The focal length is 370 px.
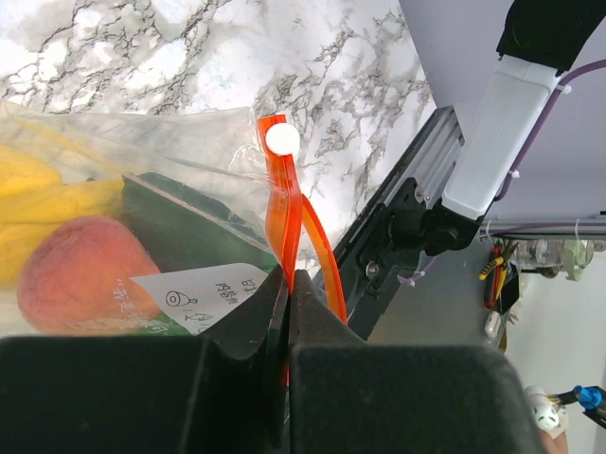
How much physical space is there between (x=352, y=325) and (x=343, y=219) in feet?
0.50

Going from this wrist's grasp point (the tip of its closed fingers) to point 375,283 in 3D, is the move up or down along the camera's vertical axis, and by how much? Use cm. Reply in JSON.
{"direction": "down", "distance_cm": 5.9}

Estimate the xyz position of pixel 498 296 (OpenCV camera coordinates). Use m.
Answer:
(0.459, 0.155, 0.875)

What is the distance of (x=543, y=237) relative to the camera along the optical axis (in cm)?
77.1

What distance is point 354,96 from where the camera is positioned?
1.735 ft

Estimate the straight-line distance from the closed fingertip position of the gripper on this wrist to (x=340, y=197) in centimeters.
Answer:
37.1

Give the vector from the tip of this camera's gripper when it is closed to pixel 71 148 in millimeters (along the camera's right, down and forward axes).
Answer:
(-174, -83, 134)

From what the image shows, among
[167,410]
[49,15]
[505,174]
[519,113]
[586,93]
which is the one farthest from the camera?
[586,93]

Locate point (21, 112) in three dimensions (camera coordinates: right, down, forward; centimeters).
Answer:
(-20.6, -8.7, 26.6)

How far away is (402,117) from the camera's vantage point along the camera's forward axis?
61.8 centimetres

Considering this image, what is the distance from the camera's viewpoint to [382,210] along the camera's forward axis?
569 millimetres

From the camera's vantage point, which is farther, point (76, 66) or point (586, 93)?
point (586, 93)

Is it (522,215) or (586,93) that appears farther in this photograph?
(522,215)

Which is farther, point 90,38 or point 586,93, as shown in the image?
point 586,93

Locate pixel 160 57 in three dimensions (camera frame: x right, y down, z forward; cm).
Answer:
(-13.2, -15.9, 33.5)

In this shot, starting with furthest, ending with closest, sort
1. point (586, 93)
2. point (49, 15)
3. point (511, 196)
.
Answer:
point (511, 196)
point (586, 93)
point (49, 15)

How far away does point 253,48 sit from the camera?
15.99 inches

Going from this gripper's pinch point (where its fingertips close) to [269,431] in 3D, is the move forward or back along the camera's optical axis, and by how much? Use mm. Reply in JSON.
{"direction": "back", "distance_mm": 77}

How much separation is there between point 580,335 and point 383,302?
2.30m

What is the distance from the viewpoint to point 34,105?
10.66 inches

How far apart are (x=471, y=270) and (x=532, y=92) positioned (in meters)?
0.54

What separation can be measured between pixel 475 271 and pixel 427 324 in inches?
9.15

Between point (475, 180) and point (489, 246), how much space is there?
514mm

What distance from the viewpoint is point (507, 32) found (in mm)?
314

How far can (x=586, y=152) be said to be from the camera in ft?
2.12

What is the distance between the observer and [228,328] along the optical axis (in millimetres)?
83

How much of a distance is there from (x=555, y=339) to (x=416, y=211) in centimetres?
232.4
